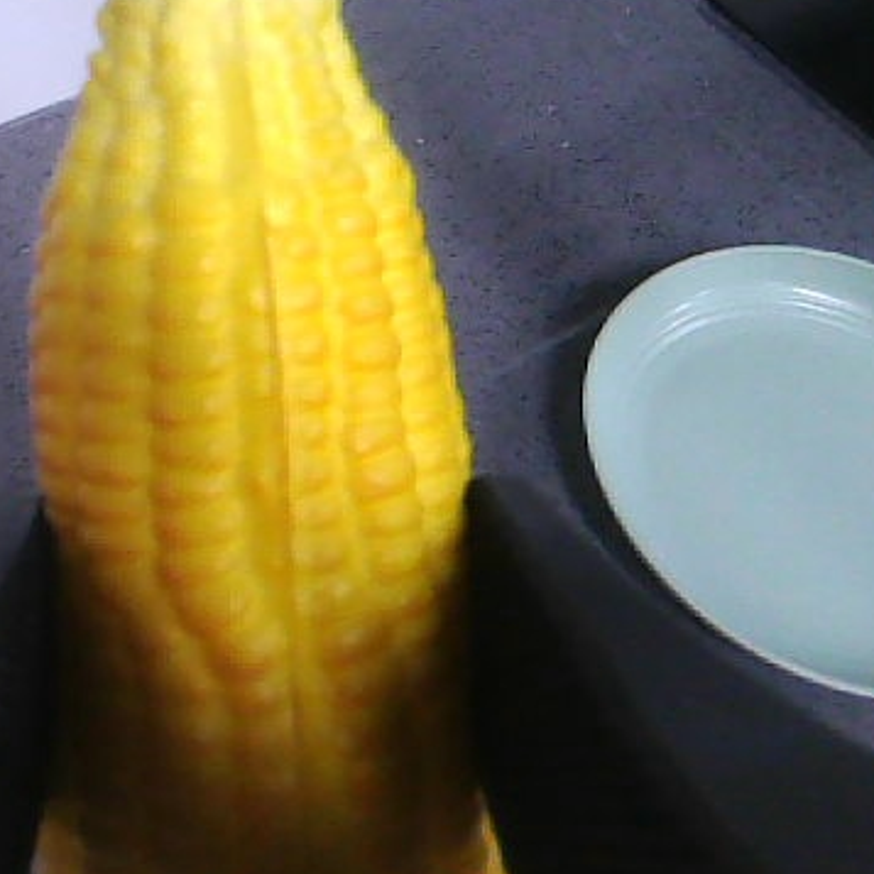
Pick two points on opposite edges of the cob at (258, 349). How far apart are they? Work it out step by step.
Real span ≈ 3.7 cm
Endpoints: (29, 353), (448, 346)
Span in the image = √((448 - 29)² + (353 - 346)²) = 419 px
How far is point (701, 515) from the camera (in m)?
0.471
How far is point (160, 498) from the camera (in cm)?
9.7
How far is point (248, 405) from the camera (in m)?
0.097
